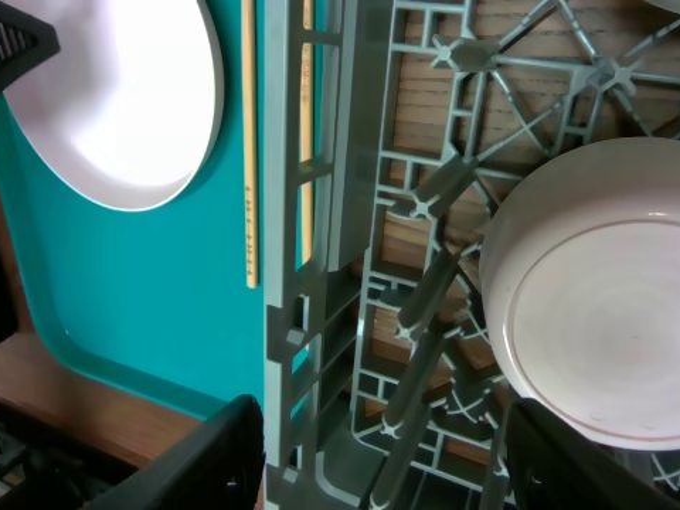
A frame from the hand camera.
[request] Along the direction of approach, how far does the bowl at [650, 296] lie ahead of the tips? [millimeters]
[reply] 52mm
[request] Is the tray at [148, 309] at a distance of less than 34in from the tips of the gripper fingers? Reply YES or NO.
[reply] YES
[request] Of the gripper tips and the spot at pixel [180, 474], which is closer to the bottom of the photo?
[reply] the spot at pixel [180, 474]
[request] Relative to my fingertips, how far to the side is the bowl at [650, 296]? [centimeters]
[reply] right 8.3cm
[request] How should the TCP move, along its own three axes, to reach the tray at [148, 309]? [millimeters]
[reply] left 197mm / down 128mm / forward 251mm
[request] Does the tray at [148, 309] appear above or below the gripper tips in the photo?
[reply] above
